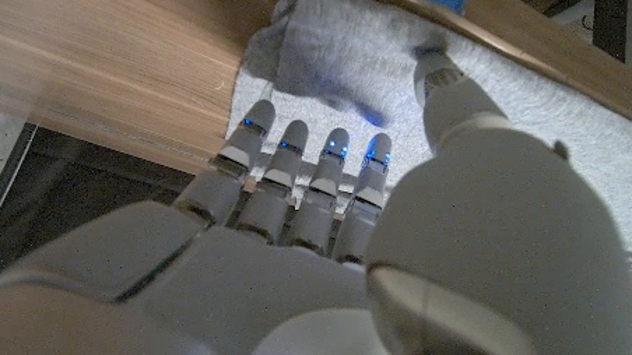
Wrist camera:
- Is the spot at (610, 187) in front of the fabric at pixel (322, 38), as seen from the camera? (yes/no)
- no
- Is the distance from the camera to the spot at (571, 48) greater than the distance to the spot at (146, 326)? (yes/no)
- yes
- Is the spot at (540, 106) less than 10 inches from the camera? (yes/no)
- yes
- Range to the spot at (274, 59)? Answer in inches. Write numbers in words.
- six inches
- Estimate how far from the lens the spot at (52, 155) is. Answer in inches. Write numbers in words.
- twenty-nine inches
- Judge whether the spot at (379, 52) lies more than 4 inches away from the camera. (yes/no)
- yes
